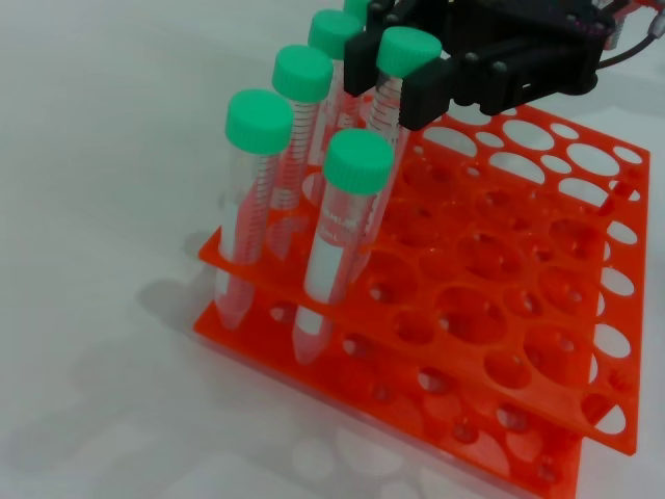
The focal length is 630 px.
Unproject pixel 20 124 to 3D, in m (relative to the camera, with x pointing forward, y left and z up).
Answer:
(0.332, 0.158, 0.067)

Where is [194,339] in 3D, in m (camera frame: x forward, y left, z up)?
(0.262, 0.054, -0.036)

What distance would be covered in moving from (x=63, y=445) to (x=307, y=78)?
0.15 m

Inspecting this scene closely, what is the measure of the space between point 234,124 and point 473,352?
0.370ft

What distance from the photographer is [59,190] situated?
12.00 inches

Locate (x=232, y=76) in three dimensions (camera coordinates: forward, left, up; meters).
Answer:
(0.405, 0.059, 0.113)

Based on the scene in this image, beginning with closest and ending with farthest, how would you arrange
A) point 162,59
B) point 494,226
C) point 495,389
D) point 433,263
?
point 495,389 → point 433,263 → point 494,226 → point 162,59

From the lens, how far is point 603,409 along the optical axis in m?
0.22

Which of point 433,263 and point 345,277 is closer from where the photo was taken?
point 345,277

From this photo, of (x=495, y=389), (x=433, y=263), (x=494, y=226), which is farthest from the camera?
(x=494, y=226)

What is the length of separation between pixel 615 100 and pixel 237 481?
0.42 meters

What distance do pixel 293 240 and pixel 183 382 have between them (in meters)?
0.07

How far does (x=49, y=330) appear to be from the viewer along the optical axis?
0.25m

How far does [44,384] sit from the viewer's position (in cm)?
23.5

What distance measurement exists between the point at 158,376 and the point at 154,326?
0.079ft

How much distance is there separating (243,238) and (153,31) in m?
0.26

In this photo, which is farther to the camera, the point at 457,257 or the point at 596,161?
the point at 596,161

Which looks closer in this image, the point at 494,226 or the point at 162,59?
the point at 494,226

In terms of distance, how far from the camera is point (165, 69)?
1.297ft

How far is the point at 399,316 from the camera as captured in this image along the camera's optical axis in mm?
229

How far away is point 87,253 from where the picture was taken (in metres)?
0.28

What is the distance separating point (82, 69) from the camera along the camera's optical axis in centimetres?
37.7

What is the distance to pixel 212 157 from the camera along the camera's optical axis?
0.34 m
